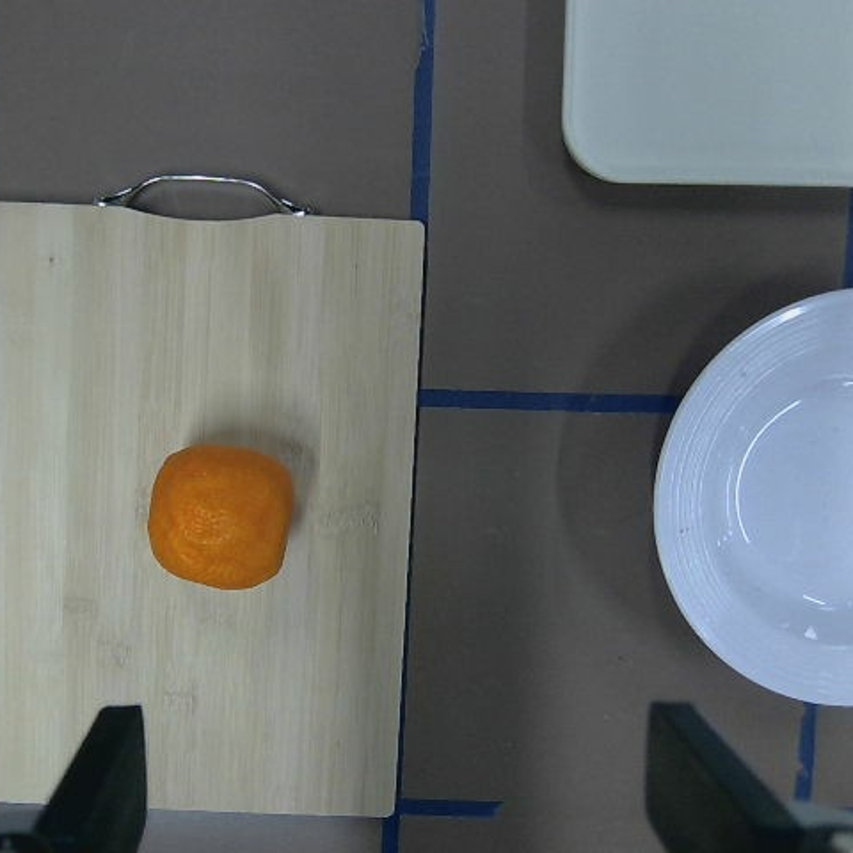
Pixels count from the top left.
Between the orange near (219, 519) and the image centre, which has the smaller pixel x-coordinate, the centre or the object?
[A] the centre [B] the object
-> B
Would tapping the plate near (772, 478) from the left move it closer to the middle of the image?
[A] yes [B] no
-> B
